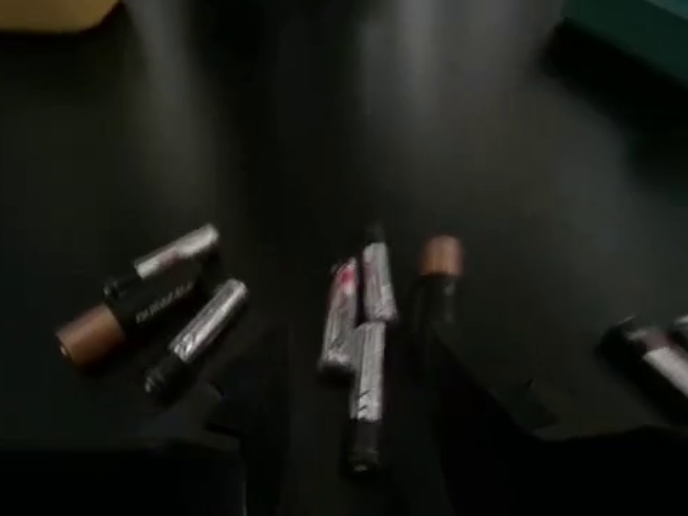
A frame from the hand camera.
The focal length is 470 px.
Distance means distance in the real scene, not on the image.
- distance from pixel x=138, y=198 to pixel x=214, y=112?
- Somewhere around 7.5 cm.
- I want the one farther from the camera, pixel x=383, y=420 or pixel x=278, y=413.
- Pixel x=383, y=420 is further away.
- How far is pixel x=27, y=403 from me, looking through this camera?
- 13.0 cm, roughly.
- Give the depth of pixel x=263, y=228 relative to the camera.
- Its depth is about 18.6 cm.
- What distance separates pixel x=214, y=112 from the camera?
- I'd say 24.5 cm.
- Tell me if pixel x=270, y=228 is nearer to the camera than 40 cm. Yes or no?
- yes
